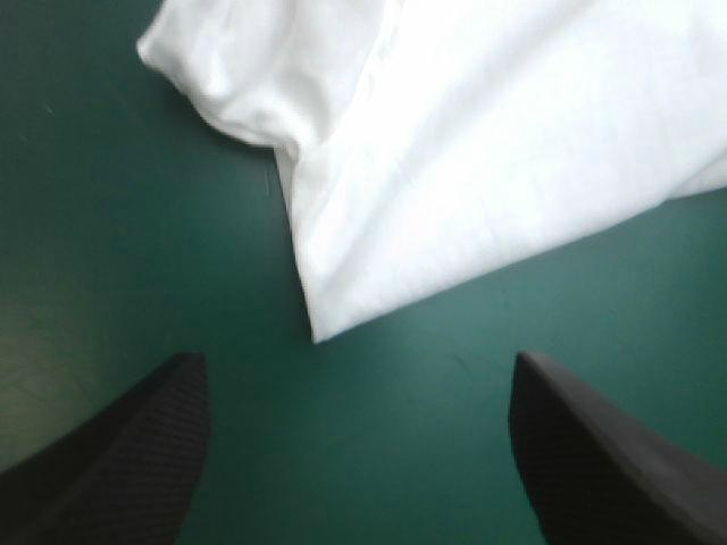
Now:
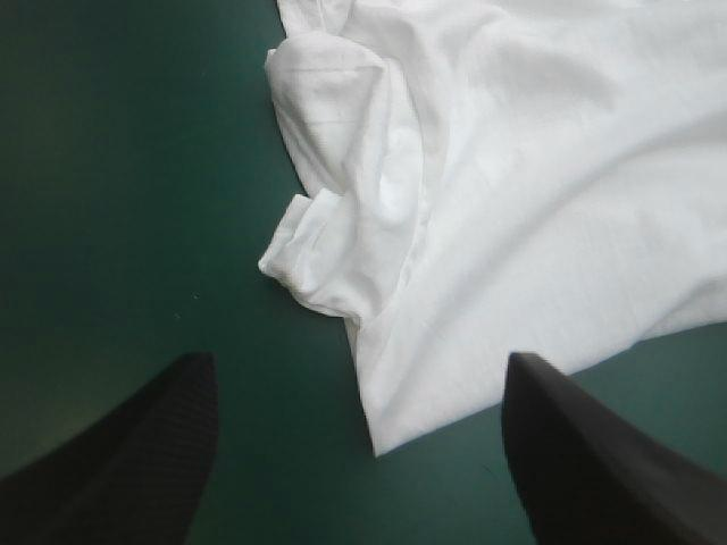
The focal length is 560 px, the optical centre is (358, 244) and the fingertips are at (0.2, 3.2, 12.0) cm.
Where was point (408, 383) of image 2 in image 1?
[363, 244]
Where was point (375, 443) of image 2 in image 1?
[315, 325]
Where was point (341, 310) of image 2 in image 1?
[270, 134]
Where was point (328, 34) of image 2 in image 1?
out of view
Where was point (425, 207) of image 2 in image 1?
out of view
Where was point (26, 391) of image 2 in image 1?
out of view
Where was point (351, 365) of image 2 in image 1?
[284, 215]
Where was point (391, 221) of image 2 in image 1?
out of view
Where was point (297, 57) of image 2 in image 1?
out of view
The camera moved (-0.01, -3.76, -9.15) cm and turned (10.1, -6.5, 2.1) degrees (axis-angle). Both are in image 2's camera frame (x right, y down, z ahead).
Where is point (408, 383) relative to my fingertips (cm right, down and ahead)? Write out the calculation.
Match in image 1: (363, 244)
Lens distortion: small
With the camera's turn undone = (363, 244) rotated by (-10.1, 6.5, -2.1) degrees = (429, 343)
Disparity in y = 343 − 383 = -40 px
Pixels from centre = 343 − 244 = 99 px
Depth = (focal length × move down − pixels from centre × move ahead) / disparity = (560 × (-3.76) − 99 × (-9.15)) / (-40) = (-2105.6 − (-905.85)) / (-40) = -1199.75 / (-40) = 30.0 cm
Right of the camera = (x − centre x) × depth / focal length = (408 − 358) × 30.0 / 560 = 2.7 cm
Down from the camera = (y − centre y) × depth / focal length = (383 − 244) × 30.0 / 560 = 7.4 cm
From the fingertips = (right, down, depth) − fingertips = (2.7, 7.4, 30.0) − (0.2, 3.2, 12.0) = (2.5, 4.2, 18.0) cm
Between the fingers? no
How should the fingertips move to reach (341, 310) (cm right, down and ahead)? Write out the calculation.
Match in image 1: (270, 134)
Lens distortion: small
With the camera's turn undone = (270, 134) rotated by (-10.1, 6.5, -2.1) degrees = (333, 237)
Disparity in y = 237 − 310 = -73 px
Pixels from centre = 237 − 244 = -7 px
Depth = (focal length × move down − pixels from centre × move ahead) / disparity = (560 × (-3.76) − (-7) × (-9.15)) / (-73) = (-2105.6 − 64.05) / (-73) = -2169.65 / (-73) = 29.7 cm
Right of the camera = (x − centre x) × depth / focal length = (341 − 358) × 29.7 / 560 = -0.9 cm
Down from the camera = (y − centre y) × depth / focal length = (310 − 244) × 29.7 / 560 = 3.5 cm
From the fingertips = (right, down, depth) − fingertips = (-0.9, 3.5, 29.7) − (0.2, 3.2, 12.0) = (-1.1, 0.3, 17.7) cm
Between the fingers? no
